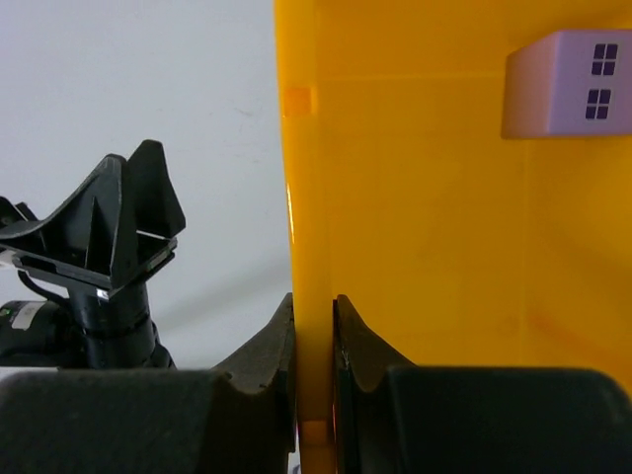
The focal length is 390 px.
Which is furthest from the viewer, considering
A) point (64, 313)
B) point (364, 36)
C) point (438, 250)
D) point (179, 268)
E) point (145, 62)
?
point (179, 268)

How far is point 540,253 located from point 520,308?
0.108ft

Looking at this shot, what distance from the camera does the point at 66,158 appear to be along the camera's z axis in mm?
614

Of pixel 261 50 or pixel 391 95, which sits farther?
pixel 261 50

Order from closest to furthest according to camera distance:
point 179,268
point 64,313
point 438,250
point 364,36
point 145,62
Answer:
point 364,36, point 438,250, point 64,313, point 145,62, point 179,268

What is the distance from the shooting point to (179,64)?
22.88 inches

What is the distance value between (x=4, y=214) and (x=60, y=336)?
0.102m

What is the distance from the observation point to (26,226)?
10.74 inches

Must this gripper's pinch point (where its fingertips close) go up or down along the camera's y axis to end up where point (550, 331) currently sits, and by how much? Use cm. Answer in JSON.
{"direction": "down", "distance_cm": 2.7}

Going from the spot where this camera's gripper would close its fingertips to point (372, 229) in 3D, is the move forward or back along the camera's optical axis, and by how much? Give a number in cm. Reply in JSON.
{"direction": "forward", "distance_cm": 5.5}

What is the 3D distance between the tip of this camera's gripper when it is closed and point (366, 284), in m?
0.068

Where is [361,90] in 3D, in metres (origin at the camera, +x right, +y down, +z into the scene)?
(0.020, -0.072, 0.187)

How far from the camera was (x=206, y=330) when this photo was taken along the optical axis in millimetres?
699

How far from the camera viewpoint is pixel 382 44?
0.184m

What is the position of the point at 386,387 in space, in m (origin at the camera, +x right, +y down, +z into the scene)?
(0.007, 0.016, 0.041)

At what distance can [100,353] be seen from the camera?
305 mm

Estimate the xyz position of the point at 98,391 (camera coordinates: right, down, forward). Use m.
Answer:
(-0.019, 0.013, 0.033)

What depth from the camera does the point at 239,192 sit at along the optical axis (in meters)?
0.636

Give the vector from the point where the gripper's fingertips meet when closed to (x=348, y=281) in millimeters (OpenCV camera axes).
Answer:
(17, 0, 62)

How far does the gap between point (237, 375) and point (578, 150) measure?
0.652ft

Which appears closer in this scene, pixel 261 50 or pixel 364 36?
pixel 364 36

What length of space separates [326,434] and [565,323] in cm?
16.8

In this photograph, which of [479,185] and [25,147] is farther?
[25,147]

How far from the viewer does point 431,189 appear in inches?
7.83

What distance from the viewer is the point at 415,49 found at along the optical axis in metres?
0.186

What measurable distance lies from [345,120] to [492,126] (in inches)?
2.90

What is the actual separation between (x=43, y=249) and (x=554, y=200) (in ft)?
1.044
